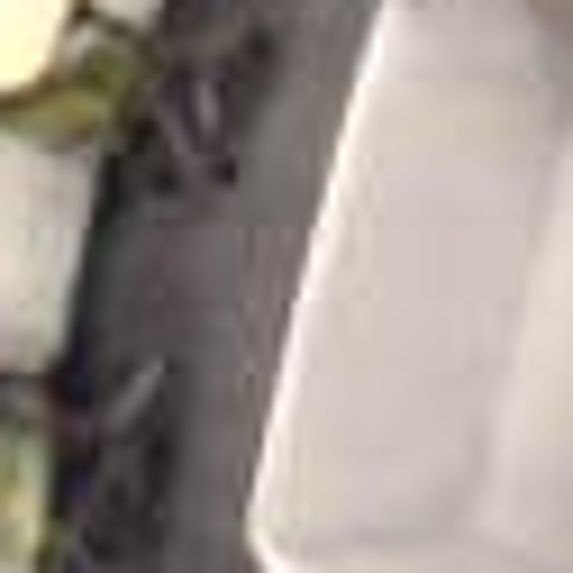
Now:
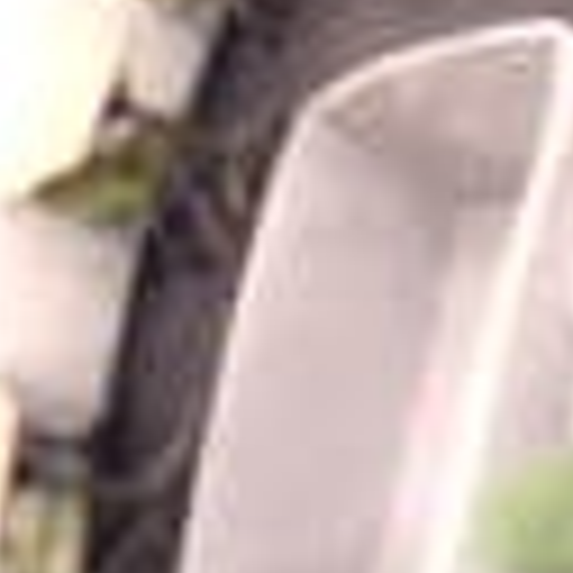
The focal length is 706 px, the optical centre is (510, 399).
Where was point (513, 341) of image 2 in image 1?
out of view
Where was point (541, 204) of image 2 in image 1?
out of view
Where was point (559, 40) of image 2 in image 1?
out of view
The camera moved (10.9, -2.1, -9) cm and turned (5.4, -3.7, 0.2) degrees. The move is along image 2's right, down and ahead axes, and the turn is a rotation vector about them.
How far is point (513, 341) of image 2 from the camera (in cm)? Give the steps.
In image 1: out of view, so can't triangulate
Depth by eye ≈ 27.9 cm
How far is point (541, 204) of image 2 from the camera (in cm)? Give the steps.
In image 1: out of view, so can't triangulate
Depth by eye ≈ 27.2 cm
